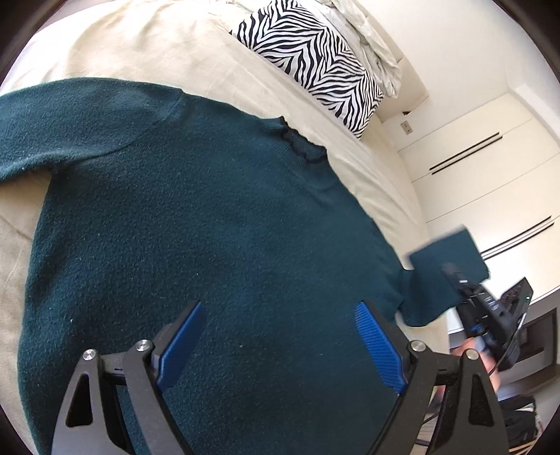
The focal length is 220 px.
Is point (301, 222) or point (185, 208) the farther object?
point (301, 222)

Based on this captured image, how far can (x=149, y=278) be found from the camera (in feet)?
0.40

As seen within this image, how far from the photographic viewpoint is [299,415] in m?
0.14

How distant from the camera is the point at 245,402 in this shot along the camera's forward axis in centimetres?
12.6

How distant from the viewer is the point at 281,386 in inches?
5.90

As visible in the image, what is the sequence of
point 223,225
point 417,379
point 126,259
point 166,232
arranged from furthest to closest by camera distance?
point 223,225 > point 166,232 > point 126,259 > point 417,379

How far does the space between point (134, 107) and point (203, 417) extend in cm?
27.7

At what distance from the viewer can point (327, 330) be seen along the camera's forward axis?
20.5 centimetres

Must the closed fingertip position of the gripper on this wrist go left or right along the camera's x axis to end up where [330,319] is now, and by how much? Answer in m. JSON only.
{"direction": "right", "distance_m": 0.053}

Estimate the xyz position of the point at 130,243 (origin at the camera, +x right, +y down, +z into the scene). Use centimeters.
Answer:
(-10.1, 0.1, 12.0)

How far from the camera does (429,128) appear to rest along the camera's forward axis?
5.214ft

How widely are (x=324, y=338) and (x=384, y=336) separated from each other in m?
0.14

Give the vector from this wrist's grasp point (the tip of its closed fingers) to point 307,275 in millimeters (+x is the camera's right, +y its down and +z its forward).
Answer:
(28, 0, 87)

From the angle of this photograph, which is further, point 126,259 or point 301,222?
point 301,222

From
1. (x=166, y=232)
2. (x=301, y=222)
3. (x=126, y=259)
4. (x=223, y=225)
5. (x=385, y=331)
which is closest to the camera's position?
(x=385, y=331)

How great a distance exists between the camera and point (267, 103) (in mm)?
328

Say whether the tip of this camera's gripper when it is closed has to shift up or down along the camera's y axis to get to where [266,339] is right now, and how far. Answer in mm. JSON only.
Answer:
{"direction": "down", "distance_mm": 44}

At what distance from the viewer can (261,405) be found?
0.13 meters

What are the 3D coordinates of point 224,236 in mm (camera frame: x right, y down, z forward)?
(-46, -4, 173)

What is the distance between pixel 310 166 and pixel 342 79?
51.8cm

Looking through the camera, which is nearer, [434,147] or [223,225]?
[223,225]

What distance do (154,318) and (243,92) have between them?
352 mm

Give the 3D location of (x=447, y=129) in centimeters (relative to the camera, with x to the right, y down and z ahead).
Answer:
(170.2, -114.0, 145.5)

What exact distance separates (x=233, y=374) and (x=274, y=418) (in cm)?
5.7

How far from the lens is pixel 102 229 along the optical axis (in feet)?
0.35

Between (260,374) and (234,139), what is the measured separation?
23.9 cm

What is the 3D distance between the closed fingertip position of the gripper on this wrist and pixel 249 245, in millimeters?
69
